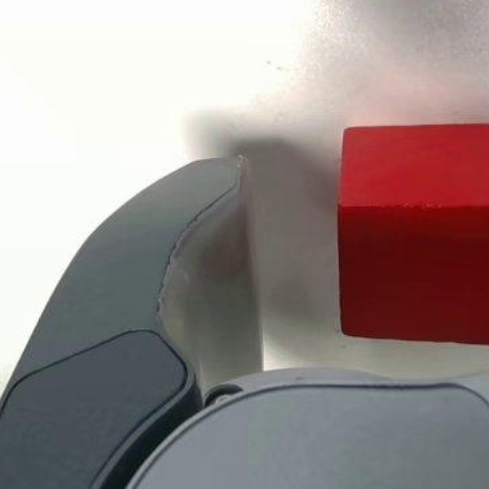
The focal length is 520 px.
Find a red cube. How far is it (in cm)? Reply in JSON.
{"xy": [433, 232], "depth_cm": 11.1}
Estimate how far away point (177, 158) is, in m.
0.161
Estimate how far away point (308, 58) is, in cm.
13.6
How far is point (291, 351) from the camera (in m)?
0.199
